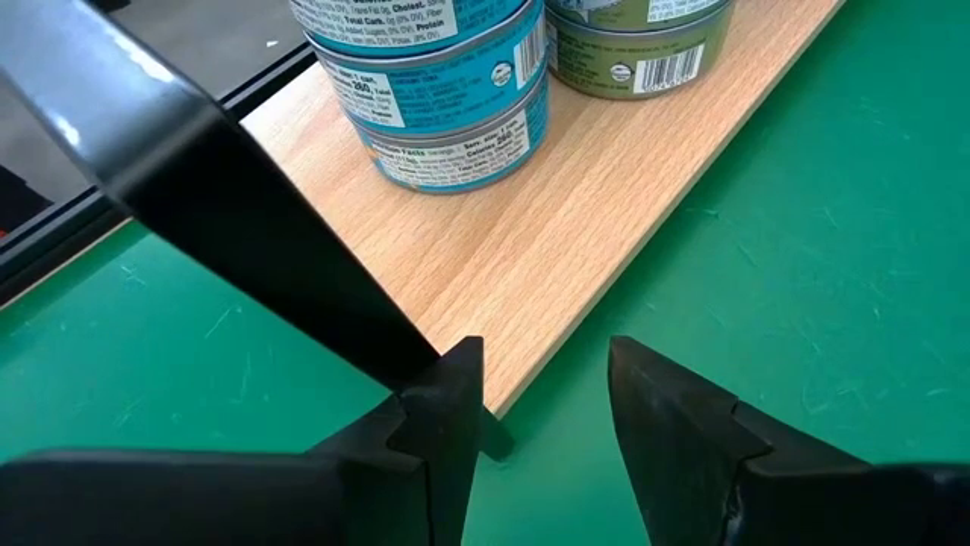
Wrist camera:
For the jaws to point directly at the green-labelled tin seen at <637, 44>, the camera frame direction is up.
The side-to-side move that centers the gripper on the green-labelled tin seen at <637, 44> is 5 centimetres right.
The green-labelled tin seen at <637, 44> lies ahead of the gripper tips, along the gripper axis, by 11 centimetres.
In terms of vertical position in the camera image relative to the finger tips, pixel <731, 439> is further down.
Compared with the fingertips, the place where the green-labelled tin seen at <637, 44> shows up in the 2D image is higher.
